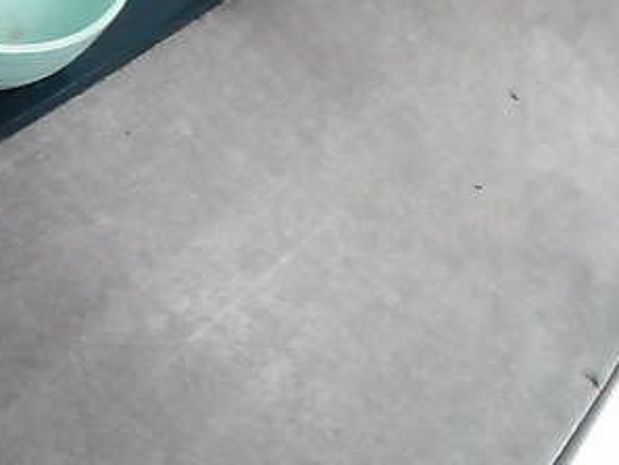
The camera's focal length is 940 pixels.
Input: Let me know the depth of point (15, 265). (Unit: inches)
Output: 13.3 inches
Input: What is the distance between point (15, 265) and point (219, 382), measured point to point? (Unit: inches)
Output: 3.4 inches
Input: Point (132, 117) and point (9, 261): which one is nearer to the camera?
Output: point (9, 261)
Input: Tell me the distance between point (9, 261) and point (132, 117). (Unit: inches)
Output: 3.5 inches
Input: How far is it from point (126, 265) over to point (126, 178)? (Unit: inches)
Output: 1.6 inches
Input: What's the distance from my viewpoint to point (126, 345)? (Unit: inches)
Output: 13.5 inches
